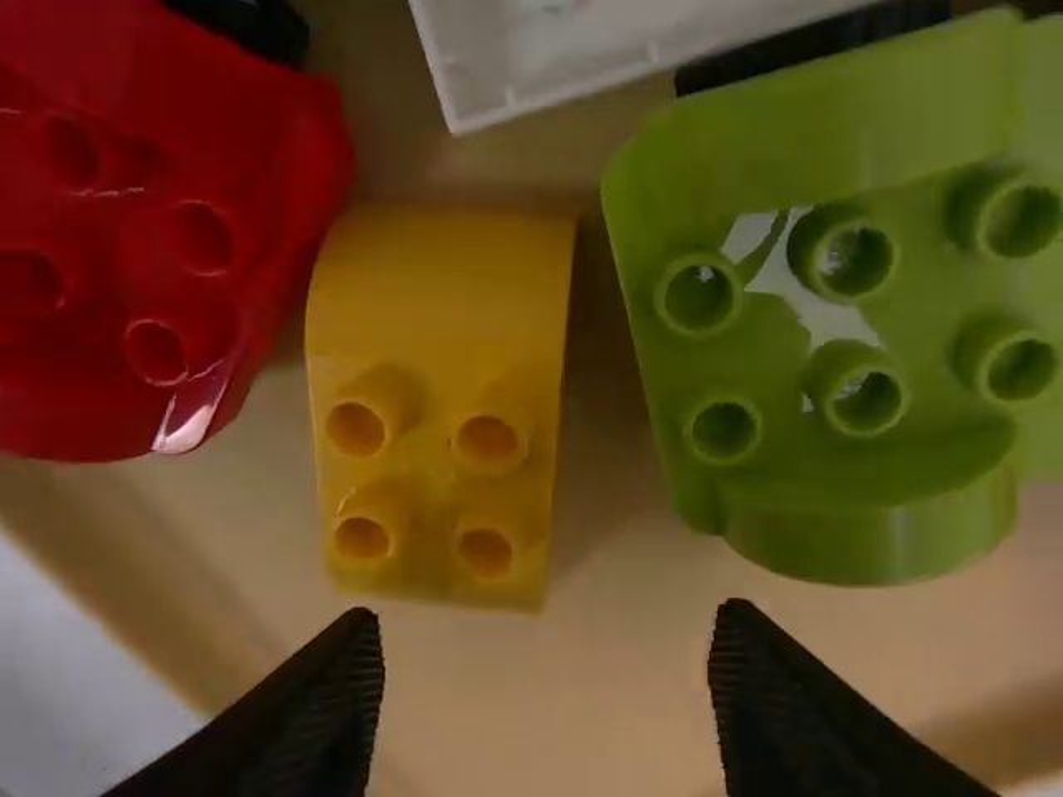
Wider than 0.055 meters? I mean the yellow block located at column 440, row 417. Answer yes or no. No
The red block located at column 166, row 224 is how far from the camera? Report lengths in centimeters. 6.9 centimeters
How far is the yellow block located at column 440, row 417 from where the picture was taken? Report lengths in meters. 0.082 meters
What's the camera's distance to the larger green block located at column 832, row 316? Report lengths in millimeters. 74 millimeters
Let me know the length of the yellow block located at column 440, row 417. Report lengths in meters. 0.055 meters
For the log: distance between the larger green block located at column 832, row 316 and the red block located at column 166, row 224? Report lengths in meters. 0.074 meters
